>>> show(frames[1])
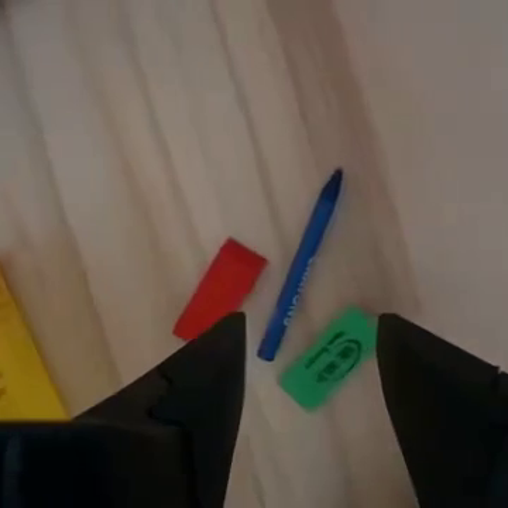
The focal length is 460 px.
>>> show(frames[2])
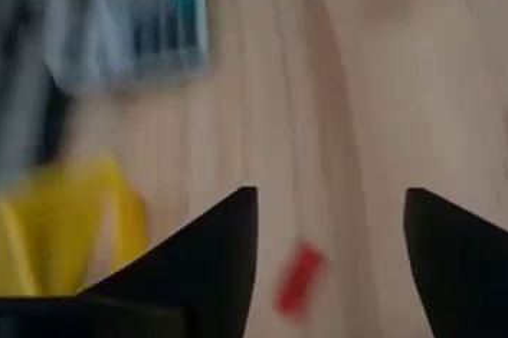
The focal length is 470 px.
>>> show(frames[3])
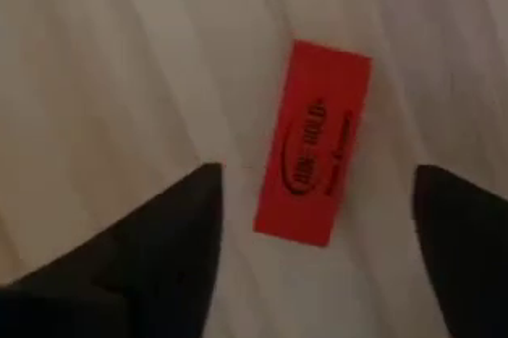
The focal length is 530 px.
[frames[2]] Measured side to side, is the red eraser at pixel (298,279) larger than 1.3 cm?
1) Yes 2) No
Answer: 1)
